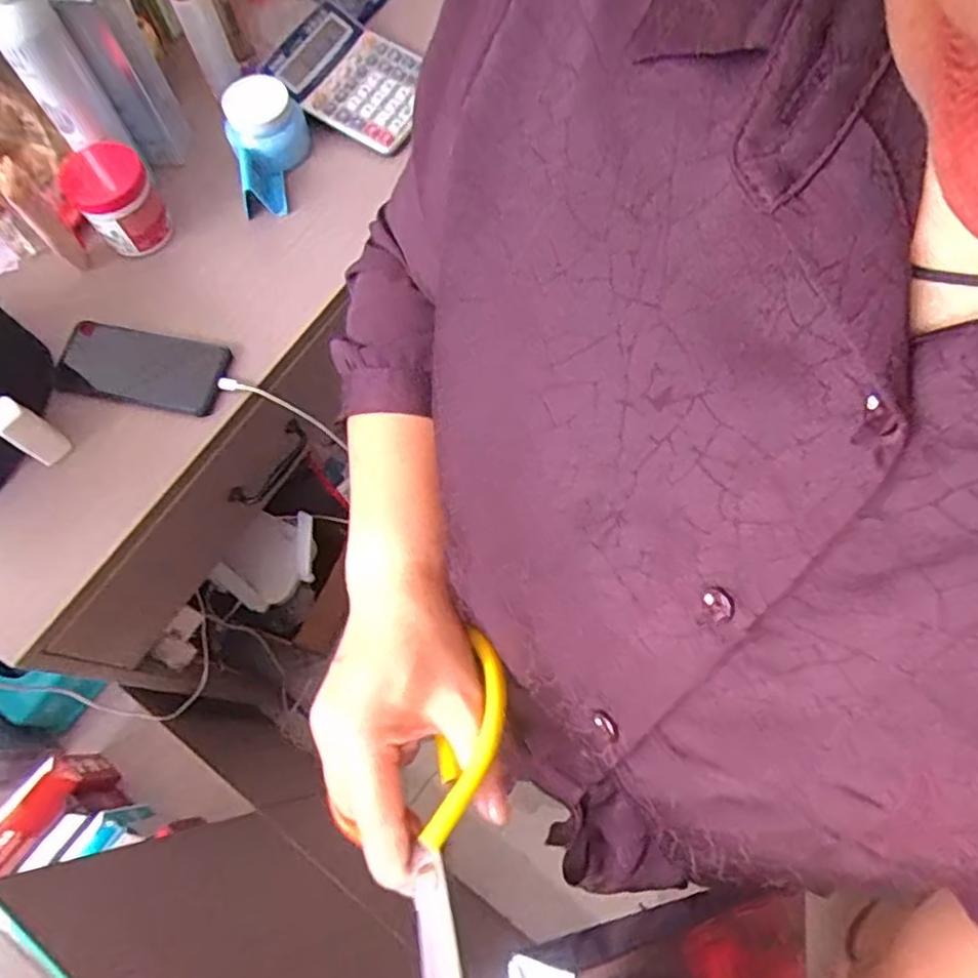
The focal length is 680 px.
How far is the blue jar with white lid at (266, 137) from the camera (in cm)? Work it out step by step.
Edges: (253, 74), (288, 214)
Real size ≈ 15.3 cm
Apparent size = √((288 − 253)² + (214 − 74)²) = 144 px
Depth = focal length × real size ÷ apparent size = 680 × 15.3 ÷ 144 = 72.2 cm
